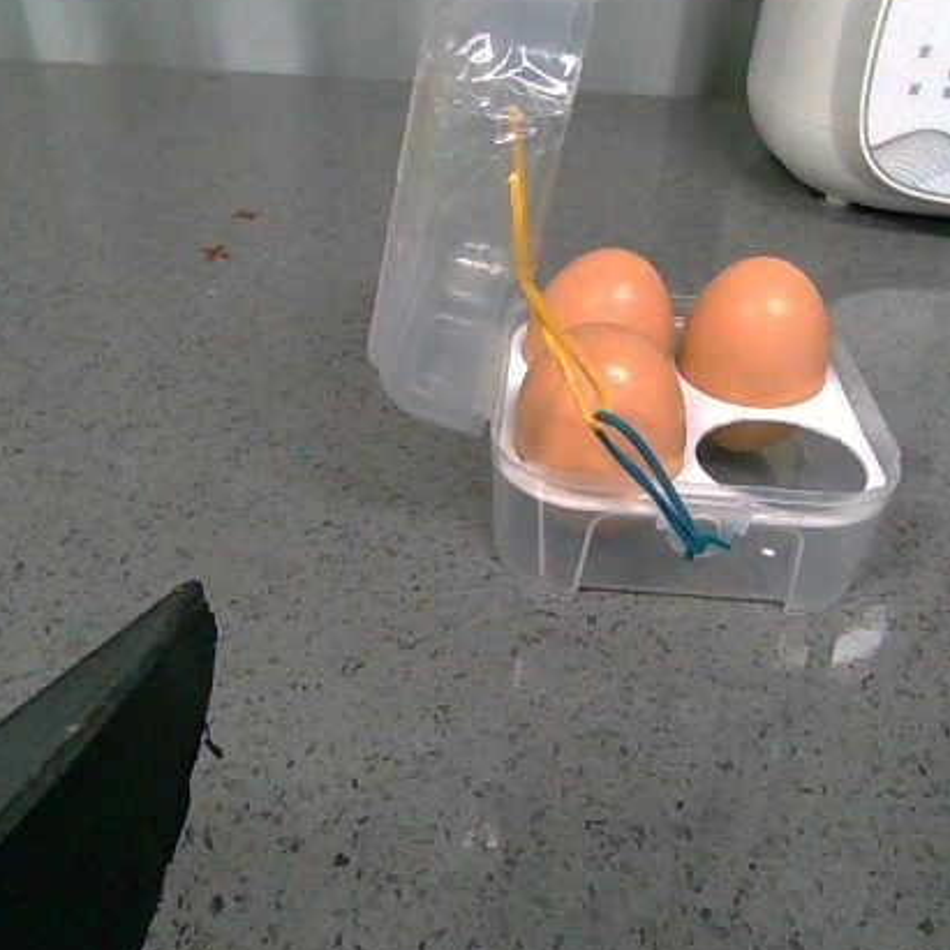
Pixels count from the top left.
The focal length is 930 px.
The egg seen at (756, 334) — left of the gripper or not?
no

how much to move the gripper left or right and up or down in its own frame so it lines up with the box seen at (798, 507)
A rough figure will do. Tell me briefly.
It's 6 centimeters right and 5 centimeters down.

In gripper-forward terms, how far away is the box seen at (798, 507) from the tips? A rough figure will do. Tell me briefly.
Estimated 10 centimeters.

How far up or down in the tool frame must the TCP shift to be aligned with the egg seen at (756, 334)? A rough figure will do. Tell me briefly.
The gripper should go 4 centimeters down.

